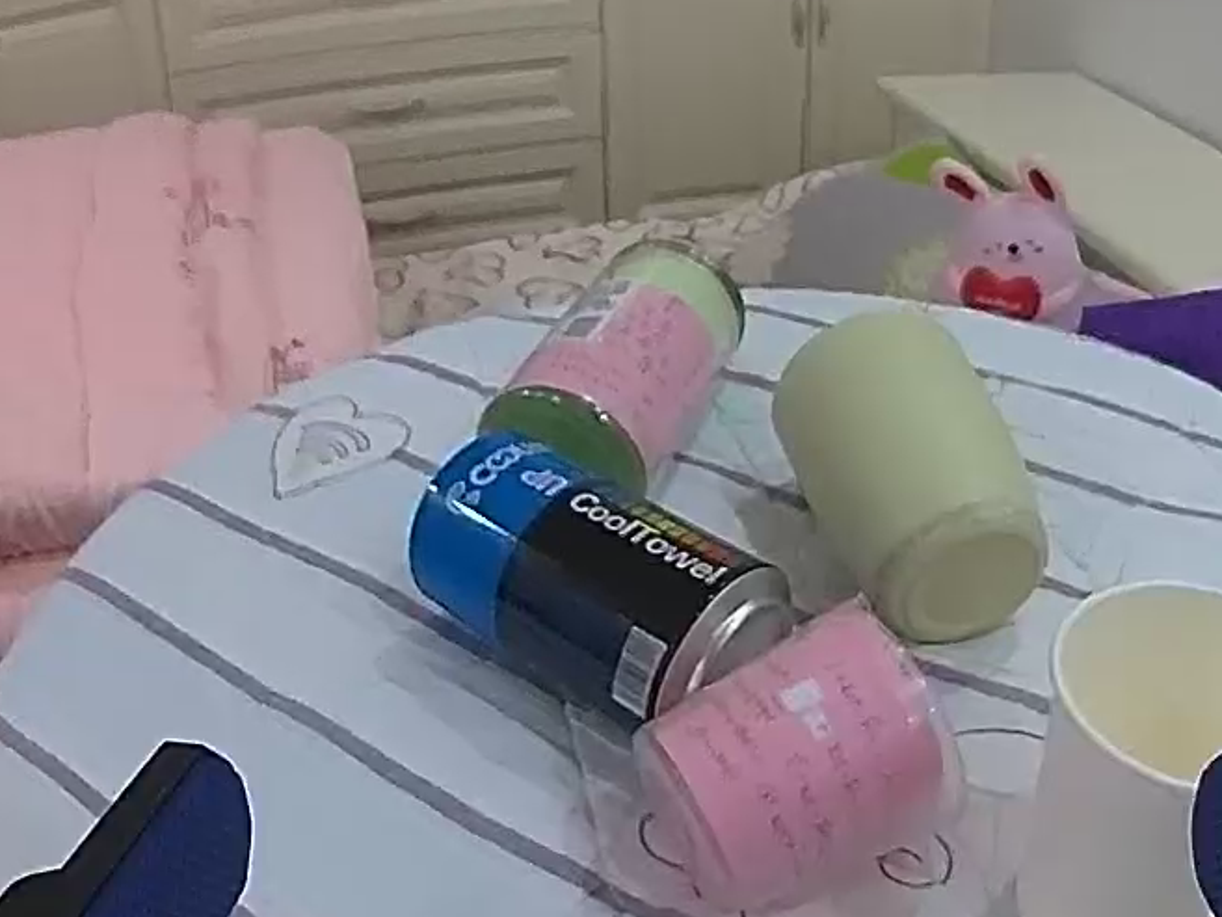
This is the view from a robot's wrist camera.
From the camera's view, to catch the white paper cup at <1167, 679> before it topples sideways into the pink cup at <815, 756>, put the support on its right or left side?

left

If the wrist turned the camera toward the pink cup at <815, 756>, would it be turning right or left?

right

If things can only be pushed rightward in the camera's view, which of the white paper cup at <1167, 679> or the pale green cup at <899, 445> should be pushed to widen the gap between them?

the white paper cup

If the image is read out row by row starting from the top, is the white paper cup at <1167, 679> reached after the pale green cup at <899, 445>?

yes

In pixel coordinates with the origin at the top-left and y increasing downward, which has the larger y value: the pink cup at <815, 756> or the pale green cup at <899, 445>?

the pink cup

